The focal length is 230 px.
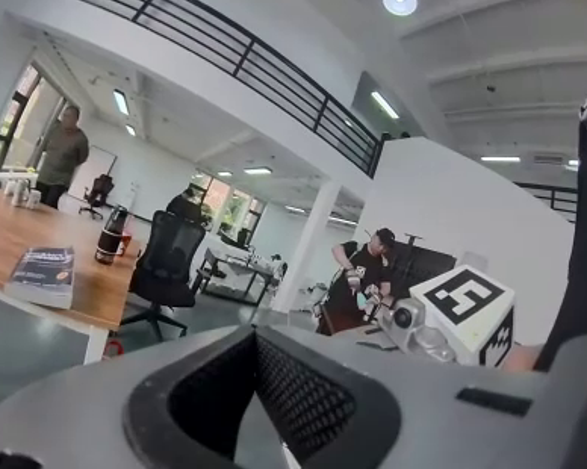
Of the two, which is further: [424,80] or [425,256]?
[424,80]

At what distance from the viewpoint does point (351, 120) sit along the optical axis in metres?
3.849

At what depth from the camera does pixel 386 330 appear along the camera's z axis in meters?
0.218

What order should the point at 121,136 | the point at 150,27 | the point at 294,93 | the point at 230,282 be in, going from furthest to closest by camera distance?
the point at 121,136 → the point at 230,282 → the point at 294,93 → the point at 150,27

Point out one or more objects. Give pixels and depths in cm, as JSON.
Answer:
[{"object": "book", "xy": [44, 268], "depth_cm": 41.0}]

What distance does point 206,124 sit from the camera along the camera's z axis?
12.380ft

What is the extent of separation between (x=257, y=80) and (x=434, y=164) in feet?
9.930

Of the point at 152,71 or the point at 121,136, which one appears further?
the point at 121,136

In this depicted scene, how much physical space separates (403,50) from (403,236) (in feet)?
14.535

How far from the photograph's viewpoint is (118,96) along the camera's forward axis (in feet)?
8.611

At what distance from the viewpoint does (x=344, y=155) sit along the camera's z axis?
3.763 m

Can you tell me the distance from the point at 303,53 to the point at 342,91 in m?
1.030

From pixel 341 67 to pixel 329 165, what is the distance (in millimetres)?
2027

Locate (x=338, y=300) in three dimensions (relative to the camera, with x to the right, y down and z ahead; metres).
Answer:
(0.412, 0.599, 2.091)

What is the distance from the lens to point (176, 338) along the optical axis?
1721mm

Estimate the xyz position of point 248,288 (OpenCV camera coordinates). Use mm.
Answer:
(-745, 933, 3839)

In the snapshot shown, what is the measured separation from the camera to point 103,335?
491 millimetres

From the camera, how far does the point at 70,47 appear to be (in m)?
1.799
